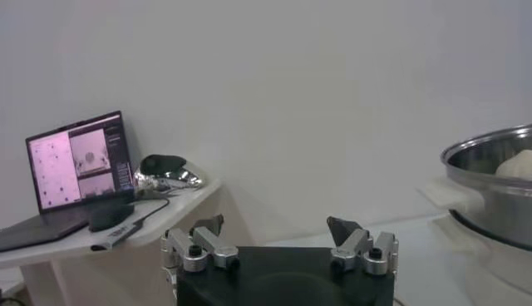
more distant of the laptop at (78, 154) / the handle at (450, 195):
the laptop
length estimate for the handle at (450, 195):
7.0 centimetres
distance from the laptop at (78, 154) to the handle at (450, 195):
92.8 centimetres
